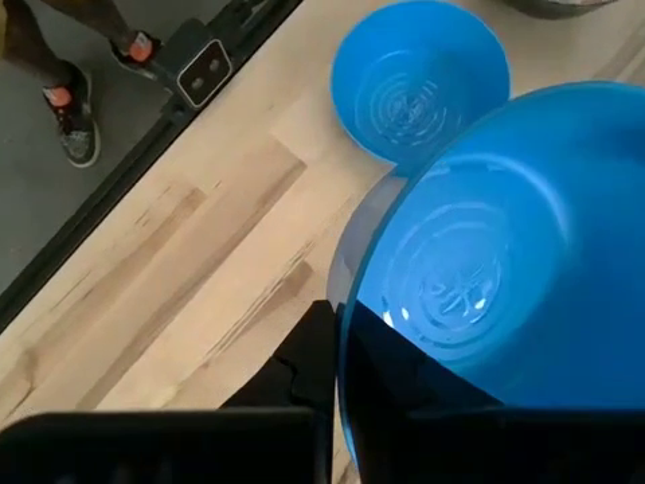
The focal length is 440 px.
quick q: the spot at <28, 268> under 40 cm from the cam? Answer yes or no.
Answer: yes
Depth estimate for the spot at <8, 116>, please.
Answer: 116.0 cm
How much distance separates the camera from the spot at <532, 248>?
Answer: 15.0 cm
